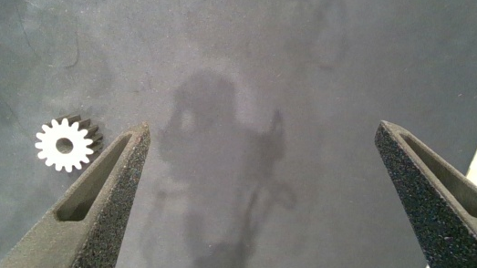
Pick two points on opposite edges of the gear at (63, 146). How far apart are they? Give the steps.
Real size: about 5.4 cm
Endpoints: (48, 165), (85, 119)
Size in pixels = sqrt((85 - 48)^2 + (165 - 119)^2) = 59 px
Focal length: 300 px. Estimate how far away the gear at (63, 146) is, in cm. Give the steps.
Distance from the camera = focal length * real size / size in pixels = 300 * 5.4 / 59 = 27.5 cm
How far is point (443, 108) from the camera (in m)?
0.34
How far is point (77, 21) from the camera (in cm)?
27.8
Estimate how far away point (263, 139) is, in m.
0.32
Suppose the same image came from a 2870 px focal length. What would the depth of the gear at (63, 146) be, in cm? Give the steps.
Distance from the camera = focal length * real size / size in pixels = 2870 * 5.4 / 59 = 262.7 cm
